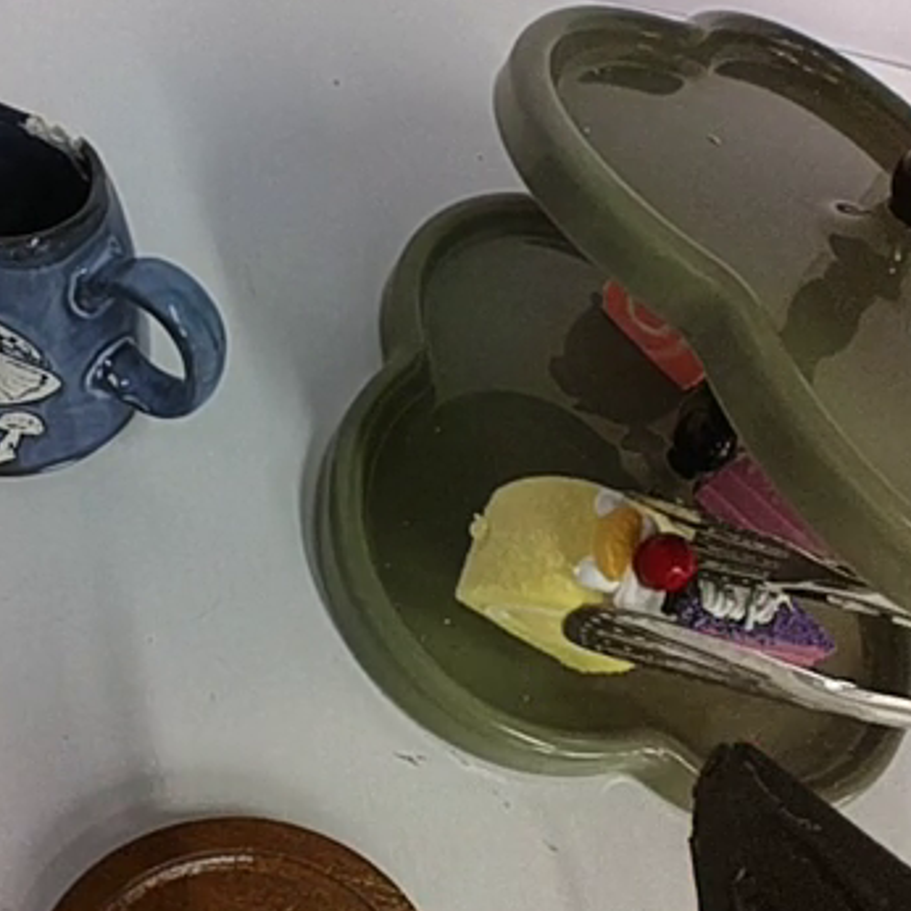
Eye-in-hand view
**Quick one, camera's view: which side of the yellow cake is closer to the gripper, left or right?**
Left.

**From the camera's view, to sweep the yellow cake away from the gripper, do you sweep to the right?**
Yes.

